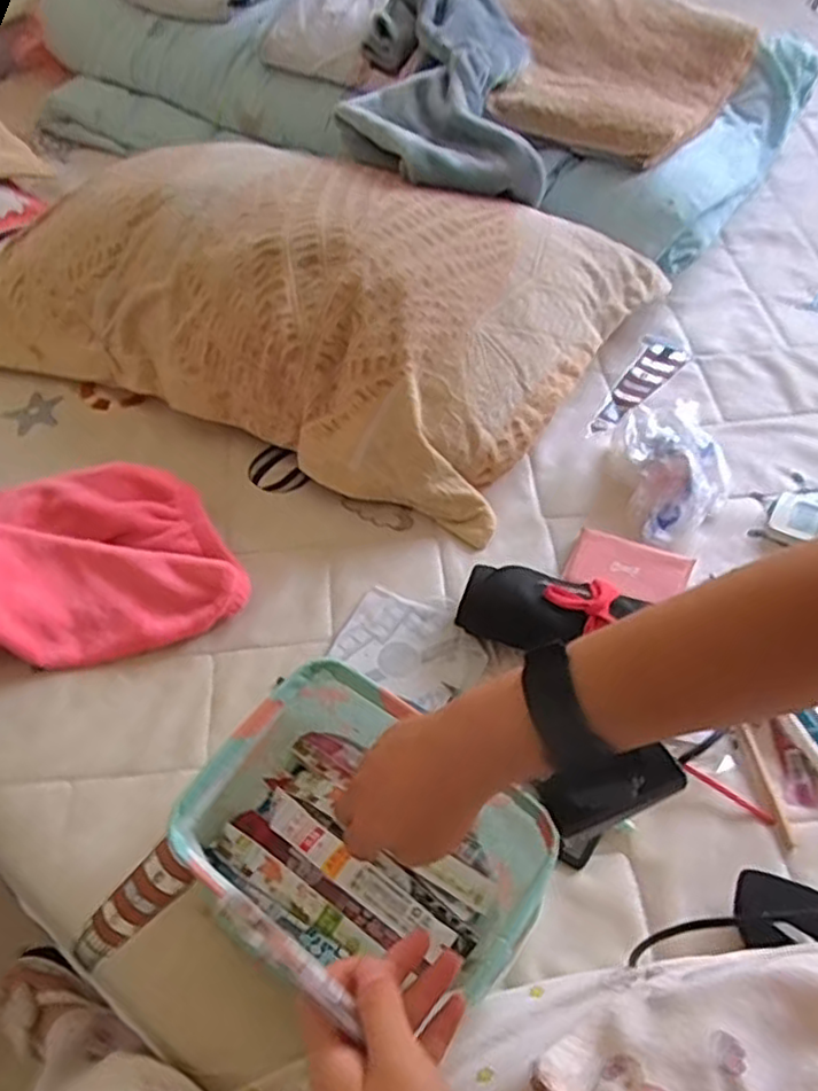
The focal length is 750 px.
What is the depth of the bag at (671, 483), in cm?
71.2
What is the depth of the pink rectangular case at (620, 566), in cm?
67.2
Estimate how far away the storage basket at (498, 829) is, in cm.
49.4
